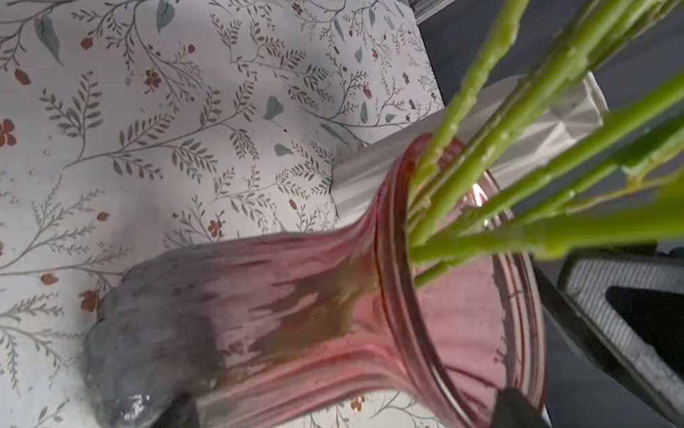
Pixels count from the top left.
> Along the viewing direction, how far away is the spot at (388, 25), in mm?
Roughly 657 mm from the viewpoint.
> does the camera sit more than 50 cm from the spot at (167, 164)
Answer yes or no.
No
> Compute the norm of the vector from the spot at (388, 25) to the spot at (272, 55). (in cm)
roughly 27.9 cm
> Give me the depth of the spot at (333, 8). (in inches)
About 21.8 in from the camera.
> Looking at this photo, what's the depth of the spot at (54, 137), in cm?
Around 27.6 cm.
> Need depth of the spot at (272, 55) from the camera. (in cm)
Approximately 44.4 cm.
